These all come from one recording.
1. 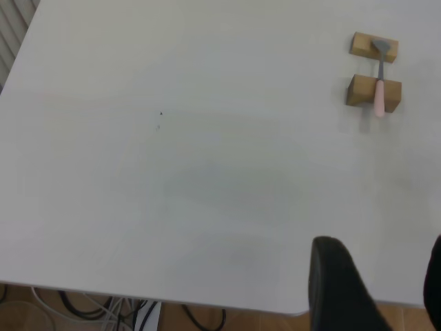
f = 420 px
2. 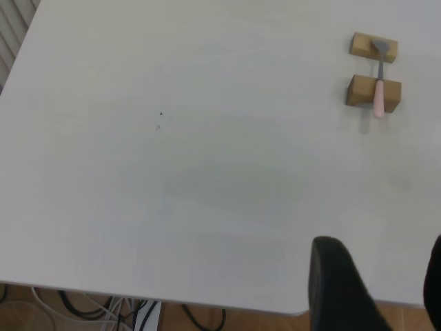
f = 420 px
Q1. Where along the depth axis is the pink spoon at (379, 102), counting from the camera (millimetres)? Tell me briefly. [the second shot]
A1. Around 519mm.

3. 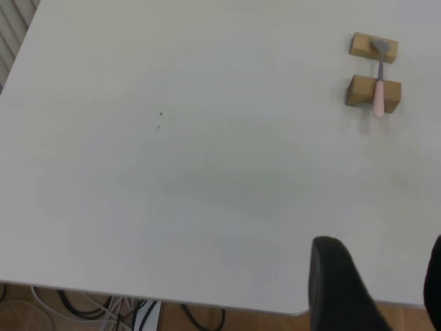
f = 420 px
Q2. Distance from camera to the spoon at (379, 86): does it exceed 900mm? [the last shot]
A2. Nope.

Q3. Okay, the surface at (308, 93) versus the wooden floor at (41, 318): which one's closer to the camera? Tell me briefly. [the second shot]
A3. It looks like the surface at (308, 93) is nearer.

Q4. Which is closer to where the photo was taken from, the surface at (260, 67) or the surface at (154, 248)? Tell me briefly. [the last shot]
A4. The surface at (154, 248) is in front.

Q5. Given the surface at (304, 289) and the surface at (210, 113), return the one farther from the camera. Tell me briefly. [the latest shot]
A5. It's the surface at (210, 113).

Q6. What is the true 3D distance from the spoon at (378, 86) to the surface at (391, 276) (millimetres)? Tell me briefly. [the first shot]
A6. approx 232mm

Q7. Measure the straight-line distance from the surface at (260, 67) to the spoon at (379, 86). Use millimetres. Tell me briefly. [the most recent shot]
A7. Approximately 159mm.

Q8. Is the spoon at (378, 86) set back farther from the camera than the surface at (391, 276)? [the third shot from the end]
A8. Yep.

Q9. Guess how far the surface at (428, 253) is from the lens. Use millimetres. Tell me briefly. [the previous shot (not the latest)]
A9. Roughly 477mm from the viewpoint.

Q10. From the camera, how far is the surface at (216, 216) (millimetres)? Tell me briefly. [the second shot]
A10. Roughly 489mm.

